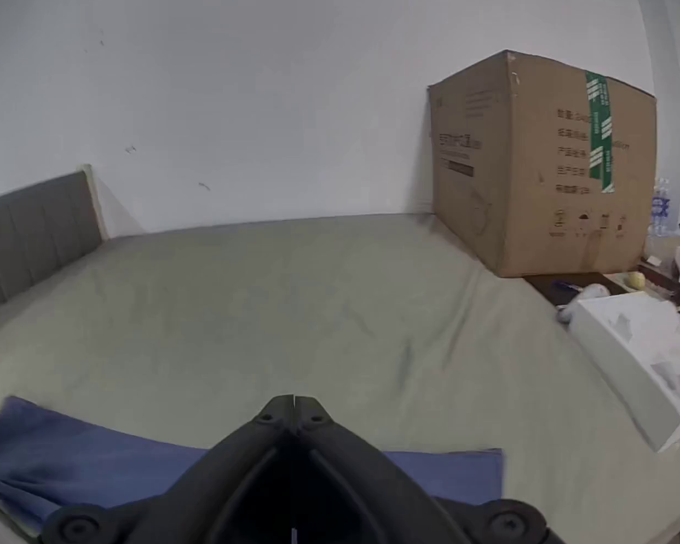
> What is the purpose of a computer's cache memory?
Cache memory stores frequently used data so that the processor can access it quickly.
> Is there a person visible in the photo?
No, no person is visible.
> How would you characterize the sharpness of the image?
Somewhat soft and slightly blurry.
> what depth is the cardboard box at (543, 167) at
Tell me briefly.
The cardboard box at (543, 167) is at a depth of 574 millimetres.
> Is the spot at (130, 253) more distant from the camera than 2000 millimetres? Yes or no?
No.
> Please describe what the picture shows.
Dark gripper jaws extend over a bed-like surface covered with a pale greenish-grey sheet, with blue fabric in front, a brown cardboard carton and a white box to the right, and a plain light wall behind.
